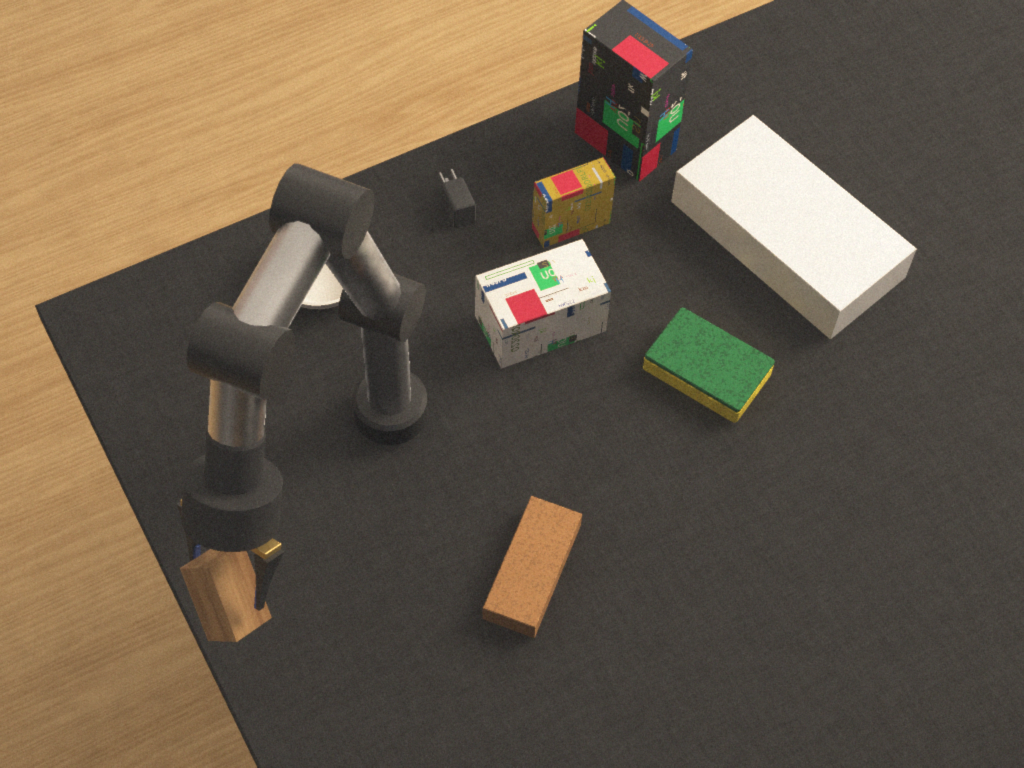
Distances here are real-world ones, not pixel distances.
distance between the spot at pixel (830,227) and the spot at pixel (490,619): 52cm
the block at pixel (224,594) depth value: 132cm
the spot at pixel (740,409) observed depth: 162cm
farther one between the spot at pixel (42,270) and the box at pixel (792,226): the spot at pixel (42,270)
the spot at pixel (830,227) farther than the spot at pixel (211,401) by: 46cm
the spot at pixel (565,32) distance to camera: 309cm
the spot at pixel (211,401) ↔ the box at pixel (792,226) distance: 70cm
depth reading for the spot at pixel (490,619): 153cm
